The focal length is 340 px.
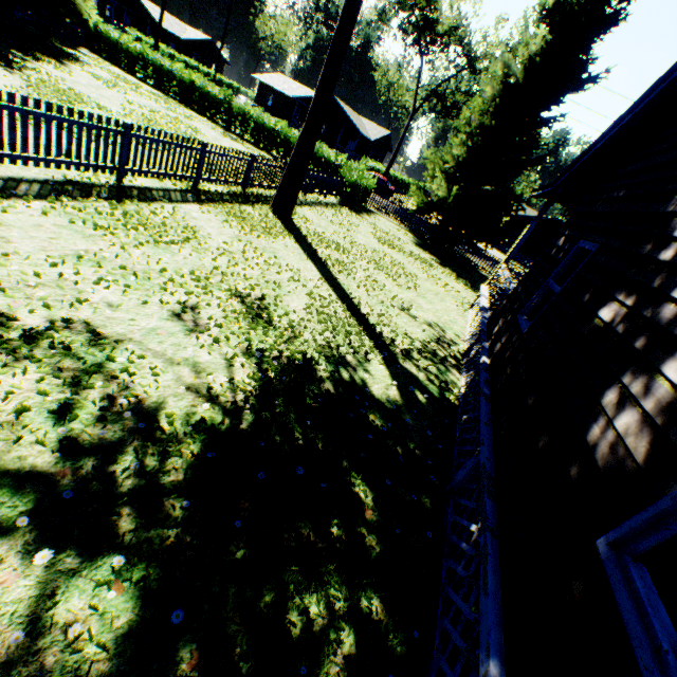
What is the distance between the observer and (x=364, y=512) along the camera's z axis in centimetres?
376

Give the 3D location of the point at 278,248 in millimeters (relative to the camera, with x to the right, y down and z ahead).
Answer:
(-1683, -2547, 9531)

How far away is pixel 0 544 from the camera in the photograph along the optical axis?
2354 mm

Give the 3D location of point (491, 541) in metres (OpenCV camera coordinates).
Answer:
(1.30, 1.73, 2.88)

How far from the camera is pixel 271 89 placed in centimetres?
5172

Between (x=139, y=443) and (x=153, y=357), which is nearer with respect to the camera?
(x=139, y=443)

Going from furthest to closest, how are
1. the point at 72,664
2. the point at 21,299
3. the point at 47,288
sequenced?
the point at 47,288, the point at 21,299, the point at 72,664

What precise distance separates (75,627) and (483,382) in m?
5.38

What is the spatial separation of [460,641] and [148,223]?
8350 millimetres

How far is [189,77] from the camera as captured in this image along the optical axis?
24672 mm

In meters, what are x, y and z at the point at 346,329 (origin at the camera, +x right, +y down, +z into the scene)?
(0.17, -0.19, 7.17)

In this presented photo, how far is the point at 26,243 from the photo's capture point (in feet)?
16.4

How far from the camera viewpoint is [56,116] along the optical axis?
6469 millimetres

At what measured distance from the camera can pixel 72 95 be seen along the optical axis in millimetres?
12812

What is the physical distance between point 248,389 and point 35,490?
2.25m

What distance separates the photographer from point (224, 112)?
24.4 metres

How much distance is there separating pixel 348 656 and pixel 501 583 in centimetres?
134

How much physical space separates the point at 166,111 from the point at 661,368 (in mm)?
24893

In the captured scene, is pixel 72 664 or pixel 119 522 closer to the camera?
pixel 72 664

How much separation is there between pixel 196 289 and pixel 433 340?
5.98 m

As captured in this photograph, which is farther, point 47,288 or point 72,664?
point 47,288

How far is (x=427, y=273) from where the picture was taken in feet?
50.6

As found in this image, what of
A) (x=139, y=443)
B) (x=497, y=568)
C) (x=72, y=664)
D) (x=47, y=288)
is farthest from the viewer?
(x=47, y=288)
